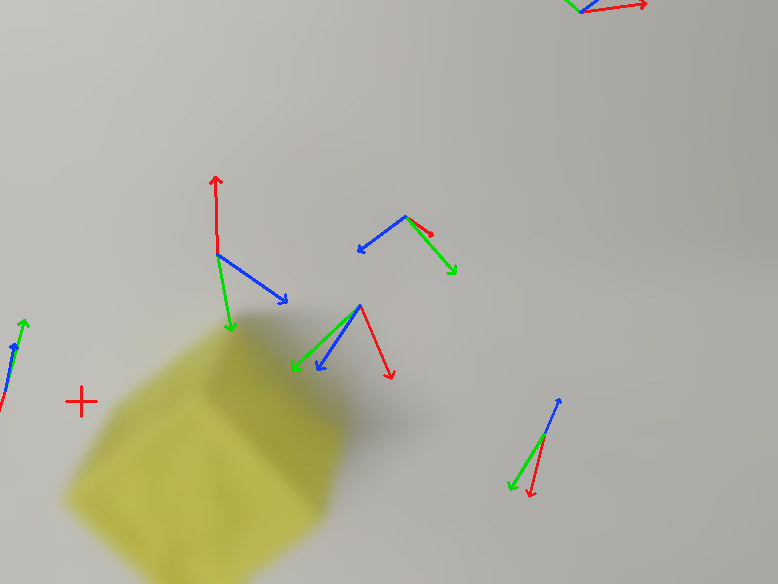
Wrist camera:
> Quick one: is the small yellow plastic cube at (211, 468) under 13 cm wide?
Yes
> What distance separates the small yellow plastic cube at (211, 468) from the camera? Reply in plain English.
Somewhere near 38.3 cm.
